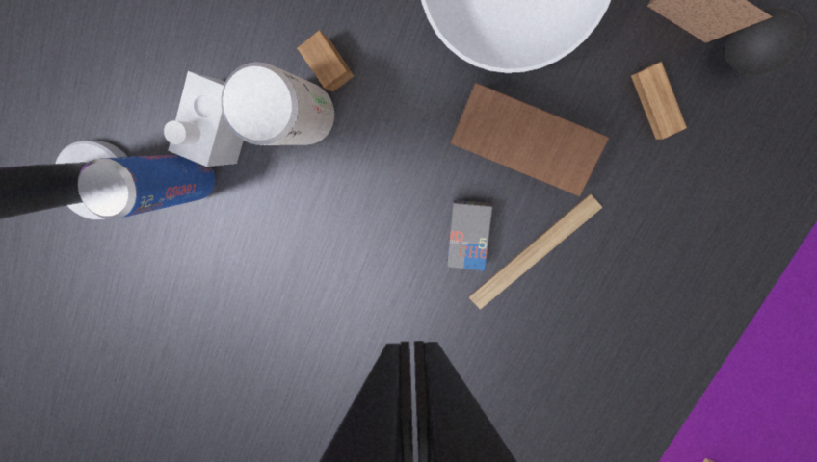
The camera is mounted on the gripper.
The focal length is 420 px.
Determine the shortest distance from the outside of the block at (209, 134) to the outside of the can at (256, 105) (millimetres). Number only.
25

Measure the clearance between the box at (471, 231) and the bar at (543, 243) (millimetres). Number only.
18

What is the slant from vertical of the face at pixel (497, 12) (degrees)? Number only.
90

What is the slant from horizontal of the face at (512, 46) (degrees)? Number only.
38

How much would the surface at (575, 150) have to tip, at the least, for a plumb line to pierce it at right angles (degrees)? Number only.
0

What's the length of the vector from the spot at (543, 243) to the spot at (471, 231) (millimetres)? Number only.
85

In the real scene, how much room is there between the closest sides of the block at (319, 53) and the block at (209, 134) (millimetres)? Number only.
72

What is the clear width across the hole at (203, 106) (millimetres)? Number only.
21

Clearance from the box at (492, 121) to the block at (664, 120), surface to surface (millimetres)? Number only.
57

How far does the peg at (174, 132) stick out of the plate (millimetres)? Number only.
24

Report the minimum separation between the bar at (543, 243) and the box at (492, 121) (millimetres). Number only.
20

